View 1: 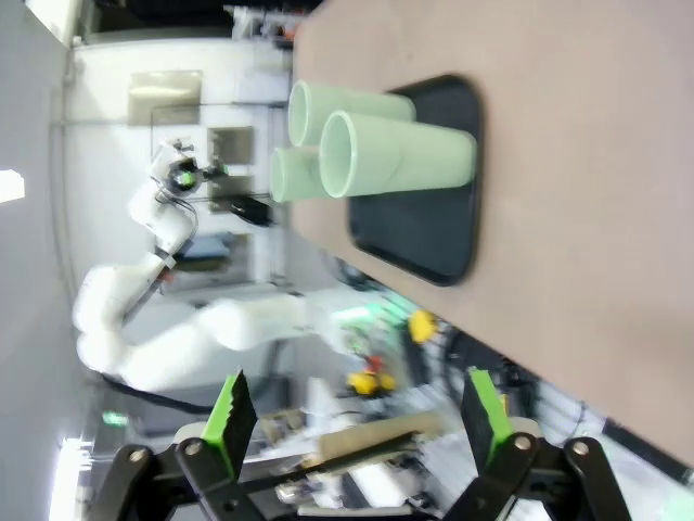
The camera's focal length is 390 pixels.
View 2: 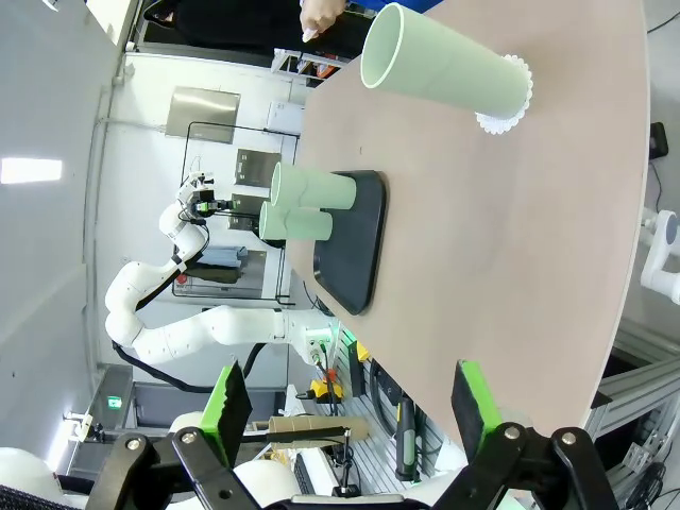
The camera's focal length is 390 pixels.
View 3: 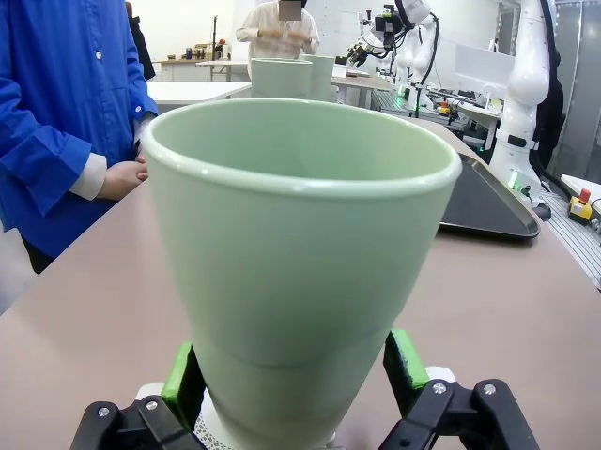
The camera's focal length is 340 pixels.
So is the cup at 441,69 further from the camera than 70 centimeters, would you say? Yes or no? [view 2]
No.
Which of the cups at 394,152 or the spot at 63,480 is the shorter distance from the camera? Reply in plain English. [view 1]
Depth-wise, of the cups at 394,152 and the spot at 63,480, the nearer is the cups at 394,152.
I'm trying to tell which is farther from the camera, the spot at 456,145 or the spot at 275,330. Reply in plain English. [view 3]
Checking the spot at 456,145 against the spot at 275,330, the farther from the camera turns out to be the spot at 456,145.
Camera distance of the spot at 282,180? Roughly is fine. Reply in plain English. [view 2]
The spot at 282,180 is at a depth of 69 centimeters.
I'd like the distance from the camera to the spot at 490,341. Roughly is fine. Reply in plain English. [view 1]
The z-distance from the camera to the spot at 490,341 is 43 centimeters.
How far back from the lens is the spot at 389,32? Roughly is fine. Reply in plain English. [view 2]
Seen from the camera, the spot at 389,32 lies at a depth of 34 centimeters.
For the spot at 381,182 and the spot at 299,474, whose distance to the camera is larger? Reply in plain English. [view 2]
Between the spot at 381,182 and the spot at 299,474, the more distant from the lens is the spot at 299,474.
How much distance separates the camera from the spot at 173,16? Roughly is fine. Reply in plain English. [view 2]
The estimated depth of the spot at 173,16 from the camera is 204 centimeters.
